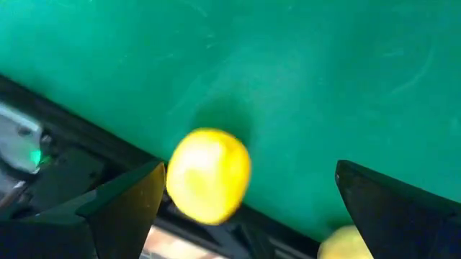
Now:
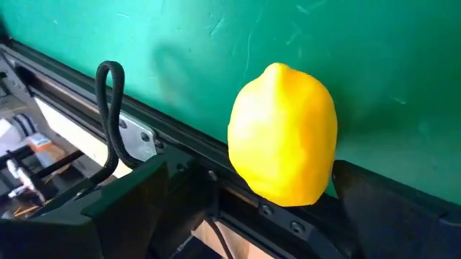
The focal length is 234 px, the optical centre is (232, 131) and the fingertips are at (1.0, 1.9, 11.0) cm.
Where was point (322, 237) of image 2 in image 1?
[222, 228]
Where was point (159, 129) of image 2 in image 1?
[51, 123]
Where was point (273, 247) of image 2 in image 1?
[181, 232]
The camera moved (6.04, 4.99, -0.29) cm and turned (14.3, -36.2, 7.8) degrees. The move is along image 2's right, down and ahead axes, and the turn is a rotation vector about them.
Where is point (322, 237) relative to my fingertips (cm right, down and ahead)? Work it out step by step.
Same point in image 1: (222, 228)
Lens distortion: small
With the camera's turn undone = (222, 228) rotated by (-14.3, 36.2, -7.8) degrees = (430, 333)
Disparity in x = 430 - 322 = 108 px
Pixels from centre = 430 - 232 = 198 px
Depth = (focal length * move right - pixels from centre * move ahead) / disparity = (234 * 6.04 - 198 * (-0.29)) / 108 = (1413.36 - (-57.42)) / 108 = 1470.78 / 108 = 13.6 cm
Right of the camera = (x - centre x) * depth / focal length = (322 - 232) * 13.6 / 234 = 5.2 cm
Down from the camera = (y - centre y) * depth / focal length = (237 - 131) * 13.6 / 234 = 6.2 cm
From the fingertips = (right, down, depth) - fingertips = (5.2, 6.2, 13.6) - (1.0, 1.9, 11.0) = (4.2, 4.3, 2.6) cm
Between the fingers? no
